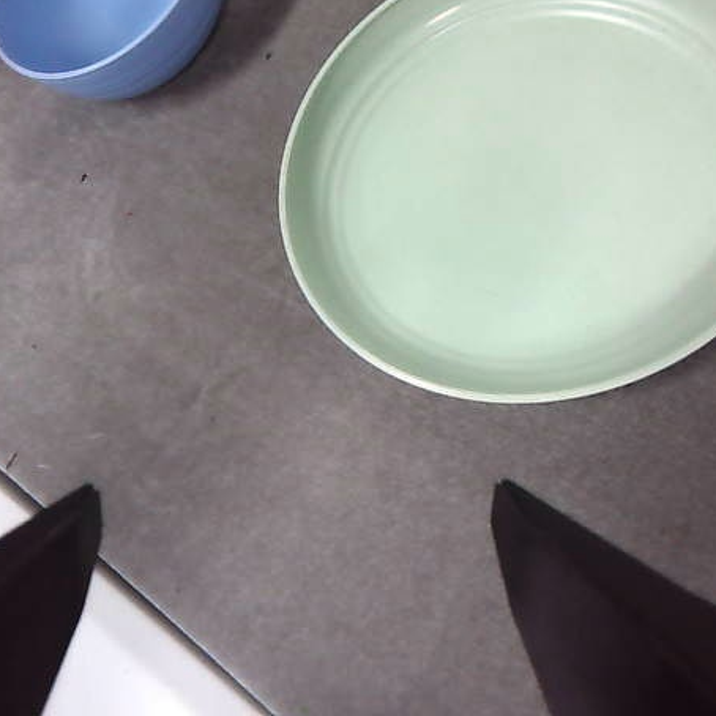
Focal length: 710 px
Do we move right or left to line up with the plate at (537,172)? right
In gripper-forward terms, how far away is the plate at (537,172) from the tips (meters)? 0.200
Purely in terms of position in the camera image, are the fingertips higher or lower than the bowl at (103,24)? lower
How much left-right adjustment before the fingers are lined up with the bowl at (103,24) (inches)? 4.5 left
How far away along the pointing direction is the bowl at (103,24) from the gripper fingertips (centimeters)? 35.5
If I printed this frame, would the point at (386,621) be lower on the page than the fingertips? yes
